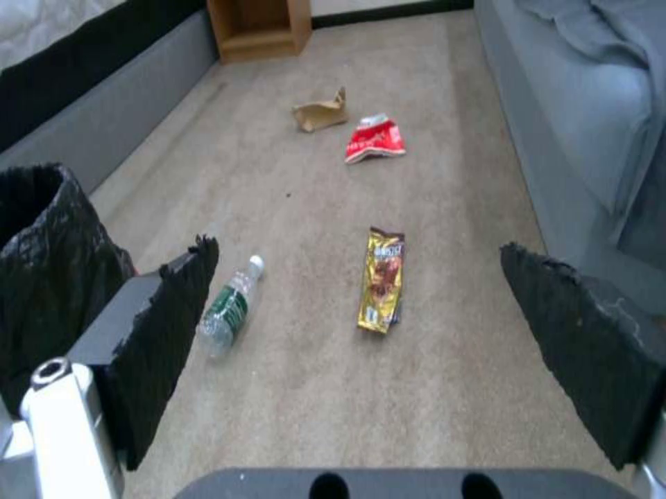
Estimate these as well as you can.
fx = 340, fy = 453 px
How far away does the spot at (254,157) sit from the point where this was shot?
Roughly 103 cm from the viewpoint.
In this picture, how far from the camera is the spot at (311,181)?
Depth: 91 cm.
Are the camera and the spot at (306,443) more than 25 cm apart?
Yep.
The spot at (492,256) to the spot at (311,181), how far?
Just about 47 cm.
